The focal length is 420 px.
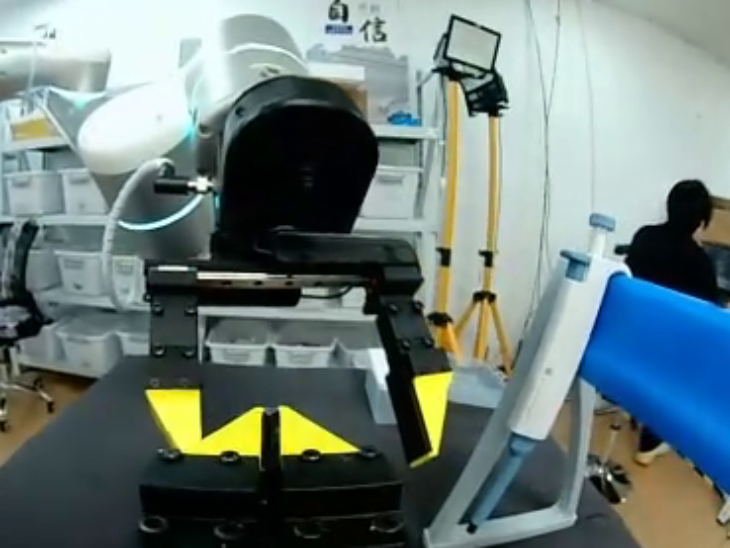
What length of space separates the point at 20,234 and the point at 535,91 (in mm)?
3020

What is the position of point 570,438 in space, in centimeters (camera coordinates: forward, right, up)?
(33.0, 19.6, -14.7)

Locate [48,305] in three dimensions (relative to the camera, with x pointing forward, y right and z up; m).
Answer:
(2.040, -1.936, -0.218)

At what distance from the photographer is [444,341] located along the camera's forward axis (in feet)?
6.032

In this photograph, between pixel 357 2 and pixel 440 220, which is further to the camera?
pixel 357 2

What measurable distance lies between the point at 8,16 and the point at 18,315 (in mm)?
2423

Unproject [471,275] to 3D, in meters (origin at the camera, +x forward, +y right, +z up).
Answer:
(2.439, 0.641, -0.014)

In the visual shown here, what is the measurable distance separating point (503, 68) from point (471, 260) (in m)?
1.212

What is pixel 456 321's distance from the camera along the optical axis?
8.118 feet

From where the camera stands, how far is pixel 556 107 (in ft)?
7.824

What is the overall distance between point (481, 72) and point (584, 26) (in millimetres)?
1551

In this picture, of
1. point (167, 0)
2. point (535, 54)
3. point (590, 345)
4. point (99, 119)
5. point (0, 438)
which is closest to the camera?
point (590, 345)

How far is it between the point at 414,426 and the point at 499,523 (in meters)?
0.276

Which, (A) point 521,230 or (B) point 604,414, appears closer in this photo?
(B) point 604,414

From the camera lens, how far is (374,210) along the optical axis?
1866 mm

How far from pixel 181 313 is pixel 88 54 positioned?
2.109 feet

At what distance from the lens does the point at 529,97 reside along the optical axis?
2342 millimetres

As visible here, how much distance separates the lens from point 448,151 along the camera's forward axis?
1.710 m

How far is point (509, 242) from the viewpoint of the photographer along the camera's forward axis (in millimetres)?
2459

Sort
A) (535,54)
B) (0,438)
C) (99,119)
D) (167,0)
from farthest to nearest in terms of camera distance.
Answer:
(535,54) > (167,0) > (0,438) > (99,119)

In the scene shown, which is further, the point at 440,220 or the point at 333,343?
the point at 333,343

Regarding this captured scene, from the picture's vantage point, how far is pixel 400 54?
7.270 ft

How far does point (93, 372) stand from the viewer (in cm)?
180.9
